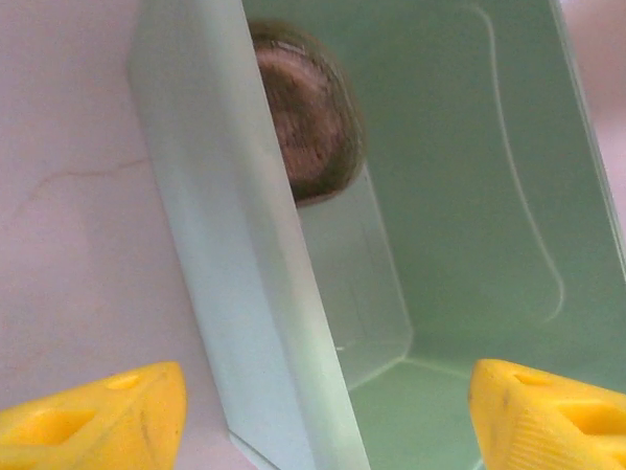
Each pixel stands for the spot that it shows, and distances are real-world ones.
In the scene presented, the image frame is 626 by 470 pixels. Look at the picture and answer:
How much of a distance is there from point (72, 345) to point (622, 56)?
0.80 metres

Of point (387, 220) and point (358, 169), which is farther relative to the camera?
point (387, 220)

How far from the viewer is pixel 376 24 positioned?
1.136 ft

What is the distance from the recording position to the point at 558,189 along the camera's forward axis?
28.6 centimetres

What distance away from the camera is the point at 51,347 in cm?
24.8

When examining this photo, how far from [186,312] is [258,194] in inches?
7.68

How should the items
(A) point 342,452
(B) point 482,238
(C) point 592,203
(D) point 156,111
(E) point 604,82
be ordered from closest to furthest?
(A) point 342,452 → (D) point 156,111 → (C) point 592,203 → (B) point 482,238 → (E) point 604,82

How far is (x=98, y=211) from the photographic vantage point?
0.889 ft

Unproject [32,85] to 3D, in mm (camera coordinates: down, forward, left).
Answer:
(-95, 259, 177)

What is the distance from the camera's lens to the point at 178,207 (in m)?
0.25

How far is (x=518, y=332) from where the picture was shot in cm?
32.4

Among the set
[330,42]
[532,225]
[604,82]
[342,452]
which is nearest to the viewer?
[342,452]

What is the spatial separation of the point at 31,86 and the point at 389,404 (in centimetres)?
33.3

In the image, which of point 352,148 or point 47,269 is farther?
point 352,148

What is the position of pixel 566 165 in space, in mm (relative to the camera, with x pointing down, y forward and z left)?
(-48, 278, -176)

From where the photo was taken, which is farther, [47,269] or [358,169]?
[358,169]

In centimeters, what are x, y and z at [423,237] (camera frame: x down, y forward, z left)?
(0.2, 38.1, -10.3)

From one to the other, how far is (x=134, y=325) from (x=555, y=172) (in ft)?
1.01

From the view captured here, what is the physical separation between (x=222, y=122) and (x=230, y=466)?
0.852 ft

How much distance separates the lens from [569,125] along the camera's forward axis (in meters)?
0.27

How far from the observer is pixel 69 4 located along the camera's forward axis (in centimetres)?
27.6

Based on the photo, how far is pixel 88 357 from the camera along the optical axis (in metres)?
0.26

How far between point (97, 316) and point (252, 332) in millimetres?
137
